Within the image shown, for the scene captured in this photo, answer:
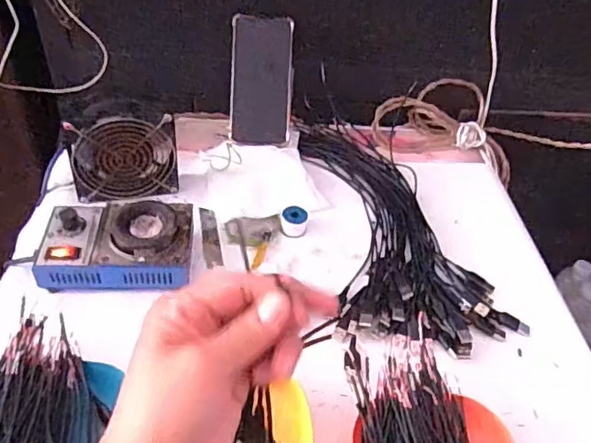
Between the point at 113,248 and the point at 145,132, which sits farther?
the point at 145,132

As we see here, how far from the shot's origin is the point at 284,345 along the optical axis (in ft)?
0.94

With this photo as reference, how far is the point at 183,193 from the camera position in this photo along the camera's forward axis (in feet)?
2.22

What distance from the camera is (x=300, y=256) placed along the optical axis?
624 millimetres

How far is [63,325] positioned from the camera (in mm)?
474

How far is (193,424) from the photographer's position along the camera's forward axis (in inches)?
10.24

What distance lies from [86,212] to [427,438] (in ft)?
1.32

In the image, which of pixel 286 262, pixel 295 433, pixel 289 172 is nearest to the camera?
pixel 295 433

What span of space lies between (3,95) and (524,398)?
2.582ft

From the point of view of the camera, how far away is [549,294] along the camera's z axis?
1.994 ft

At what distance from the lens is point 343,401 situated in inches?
19.59

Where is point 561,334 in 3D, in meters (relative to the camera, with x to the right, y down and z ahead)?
(0.277, 0.118, 0.571)

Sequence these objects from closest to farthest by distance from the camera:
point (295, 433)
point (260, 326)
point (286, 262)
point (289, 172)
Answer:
point (260, 326)
point (295, 433)
point (286, 262)
point (289, 172)

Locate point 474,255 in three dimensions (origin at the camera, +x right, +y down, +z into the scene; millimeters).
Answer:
(210, 40, 643)

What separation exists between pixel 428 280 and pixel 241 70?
1.162 feet

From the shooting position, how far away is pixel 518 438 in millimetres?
484

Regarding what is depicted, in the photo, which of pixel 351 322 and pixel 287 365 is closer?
pixel 287 365

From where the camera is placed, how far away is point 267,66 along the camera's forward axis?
0.70 meters

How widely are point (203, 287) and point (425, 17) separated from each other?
603 mm

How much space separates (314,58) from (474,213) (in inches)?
12.21

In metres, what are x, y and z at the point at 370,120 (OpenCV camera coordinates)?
(0.109, -0.146, 0.794)

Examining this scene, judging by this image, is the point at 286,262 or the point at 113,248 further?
the point at 286,262
